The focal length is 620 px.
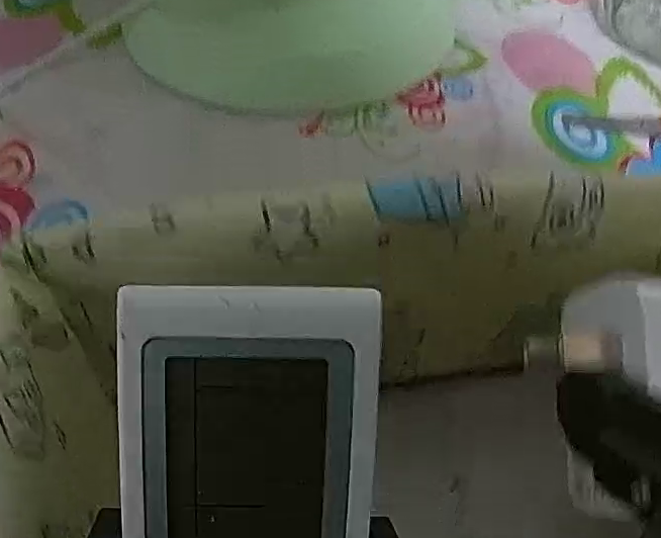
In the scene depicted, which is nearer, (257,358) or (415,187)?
(257,358)

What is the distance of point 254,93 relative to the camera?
0.28 m

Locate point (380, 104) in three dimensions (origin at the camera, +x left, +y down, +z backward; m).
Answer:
(-0.025, -0.077, -0.284)

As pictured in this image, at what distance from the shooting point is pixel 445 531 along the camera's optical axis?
18.1cm

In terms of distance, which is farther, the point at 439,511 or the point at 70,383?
the point at 439,511

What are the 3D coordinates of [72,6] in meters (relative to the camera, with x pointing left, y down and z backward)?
(0.144, -0.161, -0.323)

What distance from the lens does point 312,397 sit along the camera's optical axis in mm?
102

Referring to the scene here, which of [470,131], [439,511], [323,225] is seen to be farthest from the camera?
[470,131]

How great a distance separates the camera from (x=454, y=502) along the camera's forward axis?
187 mm

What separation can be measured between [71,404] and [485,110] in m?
0.23

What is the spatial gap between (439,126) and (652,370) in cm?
19.2

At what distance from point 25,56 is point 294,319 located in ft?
0.93

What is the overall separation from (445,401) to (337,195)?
0.10m

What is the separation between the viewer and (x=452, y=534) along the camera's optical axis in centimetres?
18.1

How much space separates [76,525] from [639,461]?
0.376 ft

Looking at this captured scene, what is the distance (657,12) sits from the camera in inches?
11.78

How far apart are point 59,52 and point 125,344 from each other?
10.24 inches

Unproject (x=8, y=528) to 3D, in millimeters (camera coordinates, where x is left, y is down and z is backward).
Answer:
(59, 47, -95)

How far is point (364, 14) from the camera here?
11.46 inches

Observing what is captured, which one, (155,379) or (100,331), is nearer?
(155,379)

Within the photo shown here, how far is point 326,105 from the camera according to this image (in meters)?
0.28

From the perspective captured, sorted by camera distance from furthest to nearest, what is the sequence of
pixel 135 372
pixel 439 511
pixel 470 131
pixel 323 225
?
pixel 470 131, pixel 439 511, pixel 323 225, pixel 135 372

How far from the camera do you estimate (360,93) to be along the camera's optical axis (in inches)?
11.09
